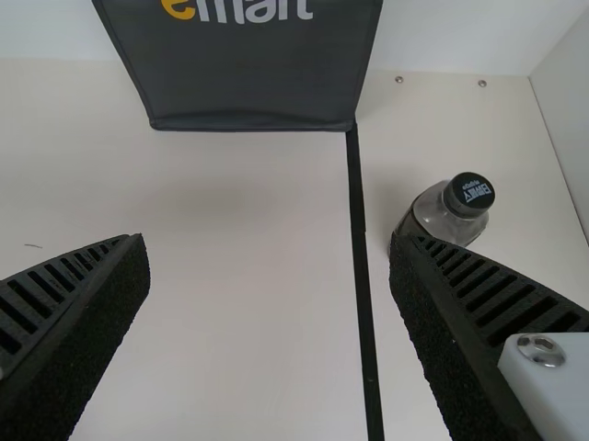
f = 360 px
> Would the bottle have to shift to the right or to the left to be centred horizontally in the shot?
left
> Assess: is the black cap at (469, 195) narrow enough for a finger spread of 0.02m?
no
> Please say which way the black cap at (469, 195) must be moved horizontally for it to be centred in this photo.
left
